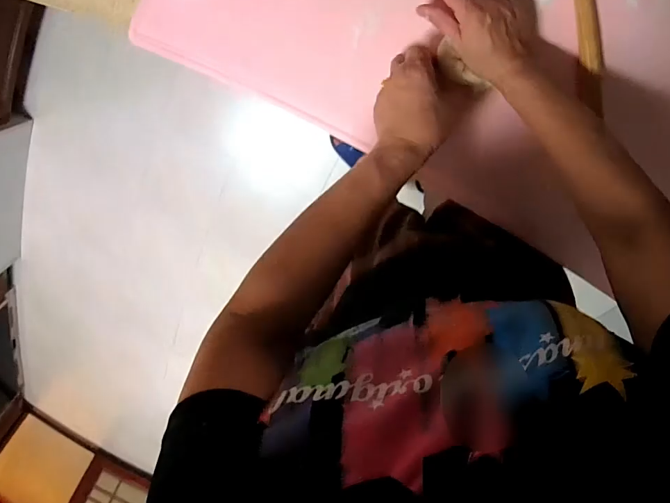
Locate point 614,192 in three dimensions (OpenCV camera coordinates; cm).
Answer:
(22.8, -4.9, 29.5)

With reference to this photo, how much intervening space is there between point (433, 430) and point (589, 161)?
0.262 metres

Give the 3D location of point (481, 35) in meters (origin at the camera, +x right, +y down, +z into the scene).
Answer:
(0.139, -0.208, 0.358)

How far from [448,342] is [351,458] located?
0.302 ft

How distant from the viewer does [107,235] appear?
1.523m

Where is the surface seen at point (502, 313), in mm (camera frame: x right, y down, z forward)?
(106, 39, 254)

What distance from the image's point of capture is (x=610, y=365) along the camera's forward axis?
7.45 inches

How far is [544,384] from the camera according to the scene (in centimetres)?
19.5

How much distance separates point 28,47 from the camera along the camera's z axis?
1161 mm

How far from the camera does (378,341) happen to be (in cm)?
25.9

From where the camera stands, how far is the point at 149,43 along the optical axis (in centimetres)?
44.8

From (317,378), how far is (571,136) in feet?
0.961

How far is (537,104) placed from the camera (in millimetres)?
352

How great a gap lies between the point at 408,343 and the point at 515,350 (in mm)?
65

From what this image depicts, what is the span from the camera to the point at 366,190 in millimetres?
351

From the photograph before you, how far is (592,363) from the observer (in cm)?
19.2

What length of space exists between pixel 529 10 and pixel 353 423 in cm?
45.0
